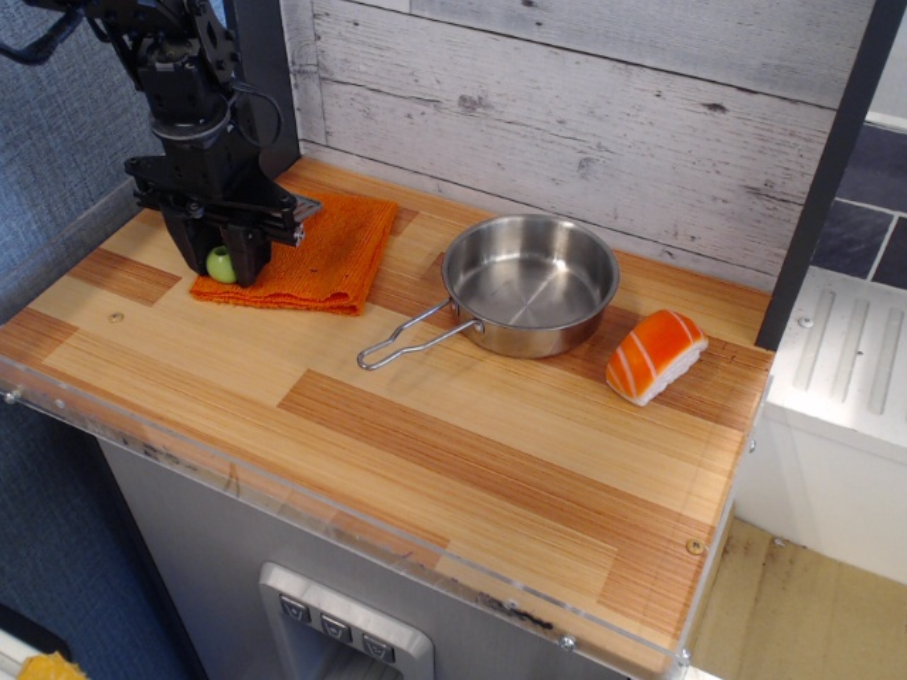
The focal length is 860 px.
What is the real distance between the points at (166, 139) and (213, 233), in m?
0.101
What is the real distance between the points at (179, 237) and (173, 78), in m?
0.111
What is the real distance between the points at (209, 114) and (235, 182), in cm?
5.3
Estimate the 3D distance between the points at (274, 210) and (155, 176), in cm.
7.2
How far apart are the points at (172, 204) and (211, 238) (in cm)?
4.3
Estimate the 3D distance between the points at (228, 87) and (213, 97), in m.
0.009
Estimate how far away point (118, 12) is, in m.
0.343
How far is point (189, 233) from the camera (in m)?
0.490
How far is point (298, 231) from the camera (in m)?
0.474
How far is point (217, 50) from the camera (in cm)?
40.2
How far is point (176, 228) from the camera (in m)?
0.484
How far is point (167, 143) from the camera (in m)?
0.423
